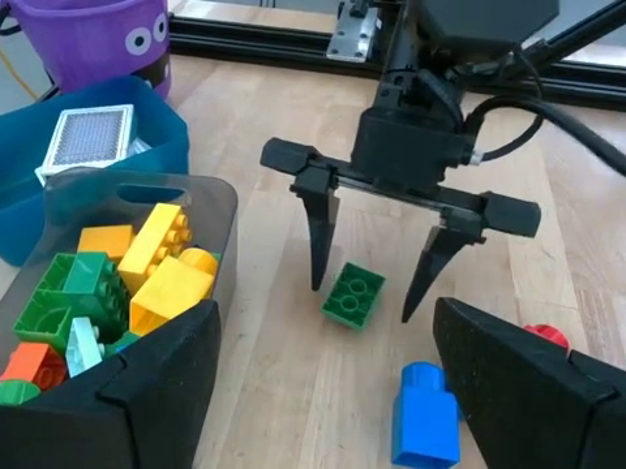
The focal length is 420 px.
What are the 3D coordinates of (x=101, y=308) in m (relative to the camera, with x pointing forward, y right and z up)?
(0.254, -0.132, -0.046)

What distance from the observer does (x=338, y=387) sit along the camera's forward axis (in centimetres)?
28.5

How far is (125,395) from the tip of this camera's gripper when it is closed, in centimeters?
5.9

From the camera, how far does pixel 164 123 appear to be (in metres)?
0.38

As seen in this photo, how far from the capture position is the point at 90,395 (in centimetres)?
5.8

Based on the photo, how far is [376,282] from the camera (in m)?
0.32

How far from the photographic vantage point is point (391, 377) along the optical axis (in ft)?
0.96

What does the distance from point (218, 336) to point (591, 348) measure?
0.31m

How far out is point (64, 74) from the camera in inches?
15.72

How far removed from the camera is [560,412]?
66 mm

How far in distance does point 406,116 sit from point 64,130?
299mm

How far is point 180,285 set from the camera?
23.1 cm

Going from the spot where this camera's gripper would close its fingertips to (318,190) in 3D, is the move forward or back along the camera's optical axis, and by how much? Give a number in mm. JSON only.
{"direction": "forward", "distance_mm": 168}

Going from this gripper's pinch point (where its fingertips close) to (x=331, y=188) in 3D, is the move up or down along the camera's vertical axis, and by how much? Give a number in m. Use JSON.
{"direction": "up", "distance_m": 0.052}

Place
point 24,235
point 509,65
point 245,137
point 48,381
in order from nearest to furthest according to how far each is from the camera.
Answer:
point 48,381 < point 24,235 < point 245,137 < point 509,65

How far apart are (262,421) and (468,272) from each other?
20.1 centimetres

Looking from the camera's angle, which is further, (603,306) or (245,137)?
(245,137)

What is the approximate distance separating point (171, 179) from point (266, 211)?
4.37 inches

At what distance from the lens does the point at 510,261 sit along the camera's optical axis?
36.3 cm

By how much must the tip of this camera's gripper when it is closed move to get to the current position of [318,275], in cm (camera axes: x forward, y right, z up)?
(19.4, 0.0, -0.9)

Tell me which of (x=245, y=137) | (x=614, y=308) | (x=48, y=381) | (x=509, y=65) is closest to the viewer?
(x=48, y=381)

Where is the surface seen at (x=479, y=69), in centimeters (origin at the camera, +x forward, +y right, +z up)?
(52.0, 19.8, 19.8)

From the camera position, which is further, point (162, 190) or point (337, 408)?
point (162, 190)

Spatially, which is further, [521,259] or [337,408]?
[521,259]

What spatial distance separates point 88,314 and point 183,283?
0.250ft

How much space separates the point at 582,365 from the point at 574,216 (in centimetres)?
38.7

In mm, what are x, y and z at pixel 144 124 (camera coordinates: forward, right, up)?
(403, -166, 108)
